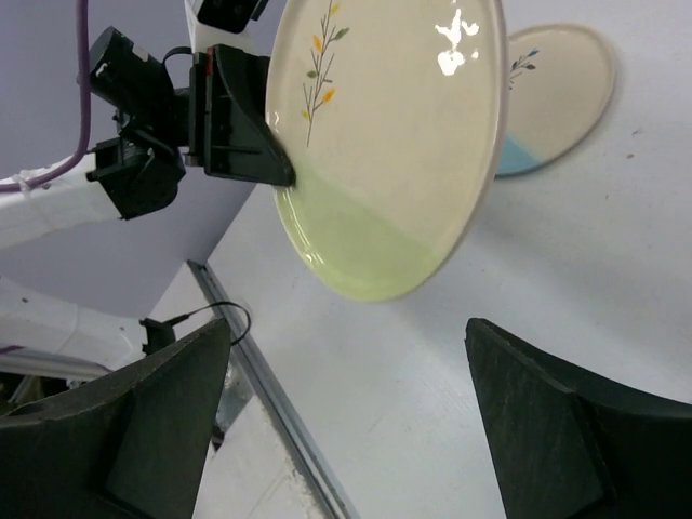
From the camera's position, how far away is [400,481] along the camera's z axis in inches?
18.32

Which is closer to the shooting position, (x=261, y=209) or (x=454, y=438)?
(x=454, y=438)

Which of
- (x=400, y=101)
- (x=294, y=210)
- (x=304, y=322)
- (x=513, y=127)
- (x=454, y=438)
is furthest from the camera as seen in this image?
(x=304, y=322)

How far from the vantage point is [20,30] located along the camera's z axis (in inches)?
23.14

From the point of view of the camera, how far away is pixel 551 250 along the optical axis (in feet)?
1.455

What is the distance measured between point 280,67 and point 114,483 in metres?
0.286

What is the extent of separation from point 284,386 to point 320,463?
125 mm

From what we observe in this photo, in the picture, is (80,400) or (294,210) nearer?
(80,400)

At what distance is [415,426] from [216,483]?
0.353 metres

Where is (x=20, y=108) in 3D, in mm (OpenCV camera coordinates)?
(-497, -231, 631)

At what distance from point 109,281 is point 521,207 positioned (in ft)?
2.571

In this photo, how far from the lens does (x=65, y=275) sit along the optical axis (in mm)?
799

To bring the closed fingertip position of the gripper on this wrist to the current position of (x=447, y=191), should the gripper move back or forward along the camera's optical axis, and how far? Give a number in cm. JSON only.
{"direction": "forward", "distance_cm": 4.6}

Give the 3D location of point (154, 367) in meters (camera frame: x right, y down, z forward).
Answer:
(-0.046, 0.024, 0.098)

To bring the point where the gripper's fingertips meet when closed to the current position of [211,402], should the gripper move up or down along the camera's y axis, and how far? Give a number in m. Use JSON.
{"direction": "down", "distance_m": 0.019}

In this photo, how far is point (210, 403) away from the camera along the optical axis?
12.7 cm

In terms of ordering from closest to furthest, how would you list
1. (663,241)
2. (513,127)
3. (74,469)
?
(74,469) < (663,241) < (513,127)

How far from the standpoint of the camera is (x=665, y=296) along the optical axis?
0.369 metres

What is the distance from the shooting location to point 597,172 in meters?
0.439

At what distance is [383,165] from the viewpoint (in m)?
0.233

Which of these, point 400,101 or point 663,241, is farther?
point 663,241

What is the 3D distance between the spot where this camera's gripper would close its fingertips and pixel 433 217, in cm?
8.1

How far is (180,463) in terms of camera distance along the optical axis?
0.104m

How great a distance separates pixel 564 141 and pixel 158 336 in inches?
23.33

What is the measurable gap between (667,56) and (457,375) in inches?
15.56

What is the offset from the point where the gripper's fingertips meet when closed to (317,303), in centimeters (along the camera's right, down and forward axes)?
(-4.9, 3.7, 48.5)

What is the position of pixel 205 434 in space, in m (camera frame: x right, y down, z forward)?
(-0.042, 0.050, 0.123)
